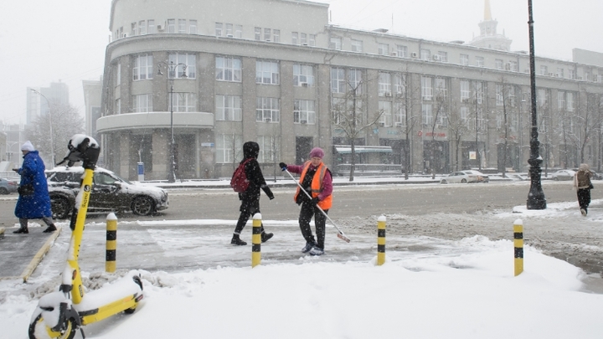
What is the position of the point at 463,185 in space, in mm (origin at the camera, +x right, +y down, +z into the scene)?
(11537, 1133, 34531)

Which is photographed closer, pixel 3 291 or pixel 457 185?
pixel 3 291

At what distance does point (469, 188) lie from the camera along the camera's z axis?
29.7 meters

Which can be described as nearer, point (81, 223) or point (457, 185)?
point (81, 223)

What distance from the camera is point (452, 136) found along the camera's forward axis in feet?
193

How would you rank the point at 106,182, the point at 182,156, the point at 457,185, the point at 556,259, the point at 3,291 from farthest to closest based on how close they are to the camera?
the point at 182,156, the point at 457,185, the point at 106,182, the point at 556,259, the point at 3,291

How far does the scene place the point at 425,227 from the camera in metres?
12.3

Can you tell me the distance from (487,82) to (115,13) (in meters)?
44.5

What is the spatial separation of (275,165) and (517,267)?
39404mm

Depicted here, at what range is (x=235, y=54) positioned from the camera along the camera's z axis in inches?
1827

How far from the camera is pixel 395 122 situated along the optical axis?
5556cm

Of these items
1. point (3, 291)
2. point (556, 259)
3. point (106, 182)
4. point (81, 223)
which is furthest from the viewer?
point (106, 182)

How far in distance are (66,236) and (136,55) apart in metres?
39.5

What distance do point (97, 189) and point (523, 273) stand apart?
11.5m

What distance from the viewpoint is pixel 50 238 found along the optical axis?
8562 mm

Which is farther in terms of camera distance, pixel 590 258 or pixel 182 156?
pixel 182 156

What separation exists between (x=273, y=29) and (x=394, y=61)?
14251 mm

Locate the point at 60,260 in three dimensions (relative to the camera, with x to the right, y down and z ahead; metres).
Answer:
(-3.59, 1.36, 7.23)

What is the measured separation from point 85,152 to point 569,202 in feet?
63.4

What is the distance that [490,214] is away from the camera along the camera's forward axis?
1557cm

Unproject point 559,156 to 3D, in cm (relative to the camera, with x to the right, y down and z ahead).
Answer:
(3675, -179, 6900)

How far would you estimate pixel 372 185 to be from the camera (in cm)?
3812

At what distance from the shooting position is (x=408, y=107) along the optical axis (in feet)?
177
